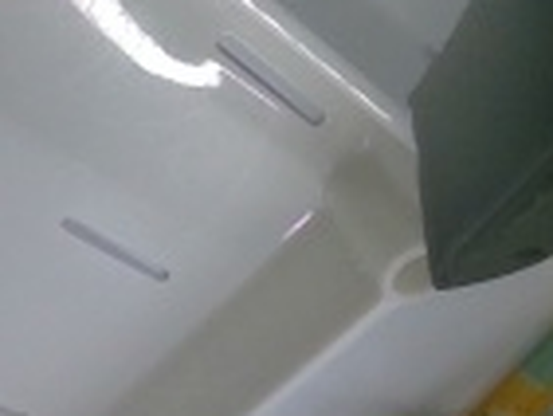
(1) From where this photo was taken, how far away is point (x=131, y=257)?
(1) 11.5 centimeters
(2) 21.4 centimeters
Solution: (2)
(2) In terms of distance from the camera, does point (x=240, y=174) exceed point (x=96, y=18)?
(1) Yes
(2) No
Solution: (1)
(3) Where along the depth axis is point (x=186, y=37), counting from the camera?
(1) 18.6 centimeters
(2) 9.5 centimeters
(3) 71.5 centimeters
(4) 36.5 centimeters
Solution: (1)
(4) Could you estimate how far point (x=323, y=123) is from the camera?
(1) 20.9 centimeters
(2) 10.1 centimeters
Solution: (1)
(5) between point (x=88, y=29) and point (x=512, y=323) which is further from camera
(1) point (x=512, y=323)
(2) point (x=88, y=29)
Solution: (1)
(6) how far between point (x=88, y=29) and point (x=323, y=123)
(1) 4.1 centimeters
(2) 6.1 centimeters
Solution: (2)
